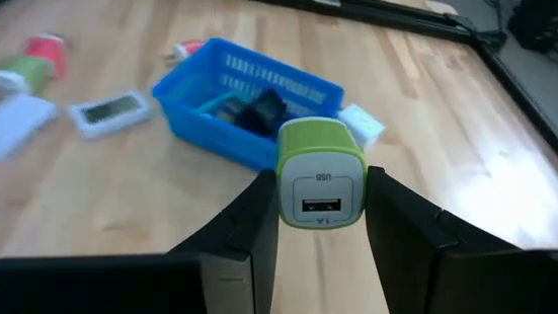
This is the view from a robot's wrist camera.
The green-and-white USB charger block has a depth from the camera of 10.1 cm.
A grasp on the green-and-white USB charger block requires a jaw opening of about 2.8 cm.
